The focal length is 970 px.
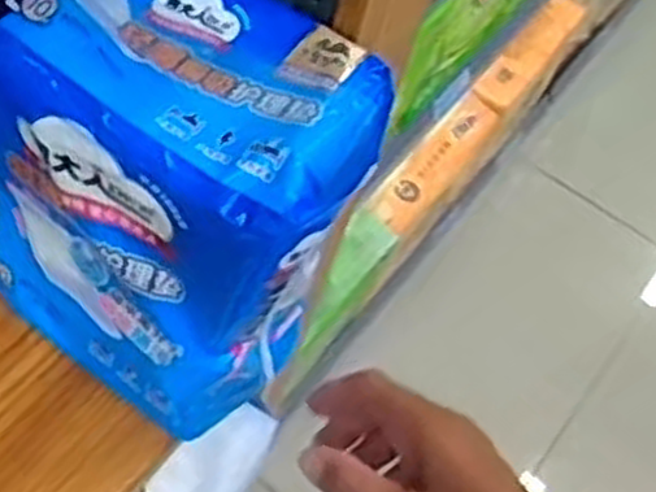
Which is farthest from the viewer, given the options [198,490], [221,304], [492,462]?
[198,490]

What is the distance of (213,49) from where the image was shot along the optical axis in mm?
435

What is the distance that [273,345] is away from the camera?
1.922 feet

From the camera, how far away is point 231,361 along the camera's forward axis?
1.674 feet

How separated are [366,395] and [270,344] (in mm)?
73

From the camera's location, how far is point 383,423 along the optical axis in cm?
52.7

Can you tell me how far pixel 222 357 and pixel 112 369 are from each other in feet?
0.269

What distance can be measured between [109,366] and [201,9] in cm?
21.7

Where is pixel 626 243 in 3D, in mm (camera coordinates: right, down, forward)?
(588, -14, 2112)

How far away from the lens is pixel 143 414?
57.0 cm

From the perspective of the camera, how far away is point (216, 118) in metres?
0.412

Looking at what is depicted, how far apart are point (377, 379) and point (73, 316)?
0.561 feet

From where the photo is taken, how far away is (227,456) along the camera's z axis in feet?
2.341

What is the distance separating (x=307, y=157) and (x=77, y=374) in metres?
0.250

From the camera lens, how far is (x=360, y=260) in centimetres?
125.1

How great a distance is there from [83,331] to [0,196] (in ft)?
0.302

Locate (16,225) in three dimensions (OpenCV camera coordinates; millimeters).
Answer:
(-173, -10, 520)

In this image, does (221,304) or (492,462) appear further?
(492,462)

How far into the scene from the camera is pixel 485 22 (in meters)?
1.233

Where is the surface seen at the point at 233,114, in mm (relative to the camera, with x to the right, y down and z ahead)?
(-41, -56, 413)

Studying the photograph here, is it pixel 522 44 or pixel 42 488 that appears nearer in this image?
pixel 42 488

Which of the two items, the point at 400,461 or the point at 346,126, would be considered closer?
the point at 346,126

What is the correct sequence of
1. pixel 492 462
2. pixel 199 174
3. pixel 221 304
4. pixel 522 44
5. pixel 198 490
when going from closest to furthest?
pixel 199 174 < pixel 221 304 < pixel 492 462 < pixel 198 490 < pixel 522 44
